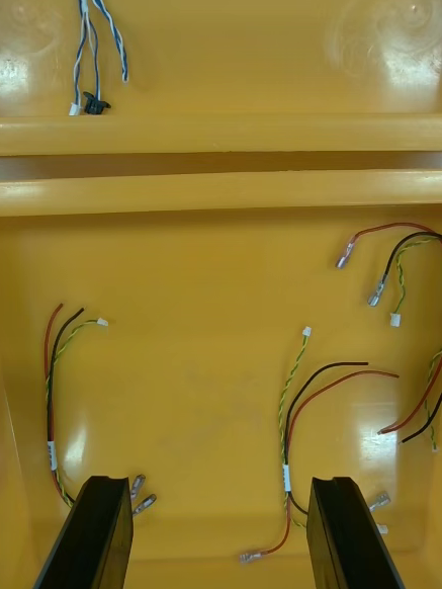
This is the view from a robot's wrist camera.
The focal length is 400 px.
Q: distance from camera to the spot at pixel column 223, row 349? A rough figure will do.
A: approximately 26cm
Q: Please estimate how far the spot at pixel column 223, row 349 lies from the spot at pixel column 371, row 246. A rough figure will do.
A: approximately 11cm
Q: I want the depth gap: how far behind the spot at pixel column 282, row 43 is the spot at pixel column 211, row 418? A rough figure will do.
A: approximately 6cm
Q: camera to the spot at pixel column 239, row 423 distance pls
A rough figure will do.
A: approximately 28cm
Q: What is the Euclidean distance between the spot at pixel column 211, row 418 and the spot at pixel column 282, row 43? A rough figure will do.
A: approximately 23cm
Q: Give me the range from the camera to the spot at pixel column 112, row 454. A rough figure will do.
A: approximately 28cm
Q: Find the depth of the spot at pixel column 124, row 442. A rough figure will do.
A: approximately 28cm
Q: If I'm looking through this camera, how far away is the spot at pixel column 371, row 246? A rough figure will do.
A: approximately 24cm
